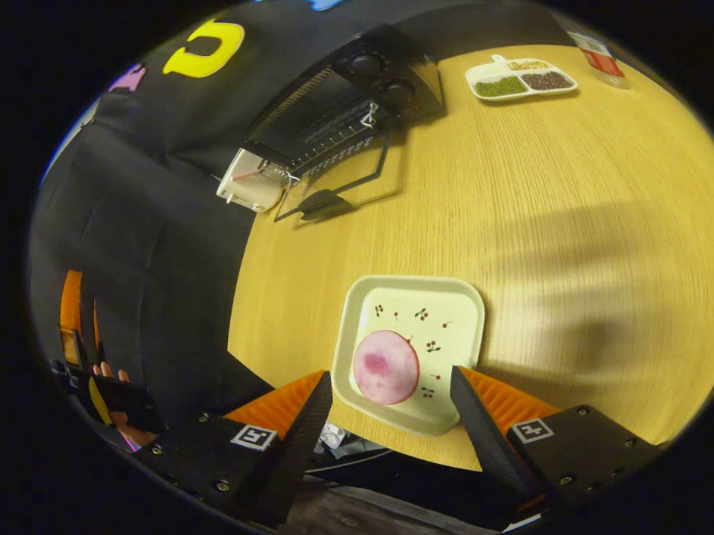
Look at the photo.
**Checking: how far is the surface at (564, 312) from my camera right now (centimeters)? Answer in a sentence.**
Looking through the camera, the surface at (564, 312) is about 12.5 cm away.

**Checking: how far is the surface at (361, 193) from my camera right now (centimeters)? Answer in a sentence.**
Looking through the camera, the surface at (361, 193) is about 33.0 cm away.

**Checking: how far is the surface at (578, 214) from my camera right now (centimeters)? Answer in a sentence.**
Looking through the camera, the surface at (578, 214) is about 13.1 cm away.

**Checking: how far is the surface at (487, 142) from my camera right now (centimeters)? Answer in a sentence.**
Looking through the camera, the surface at (487, 142) is about 20.8 cm away.

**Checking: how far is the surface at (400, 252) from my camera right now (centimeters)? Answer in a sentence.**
Looking through the camera, the surface at (400, 252) is about 25.1 cm away.

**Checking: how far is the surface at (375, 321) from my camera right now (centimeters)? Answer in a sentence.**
Looking through the camera, the surface at (375, 321) is about 24.2 cm away.

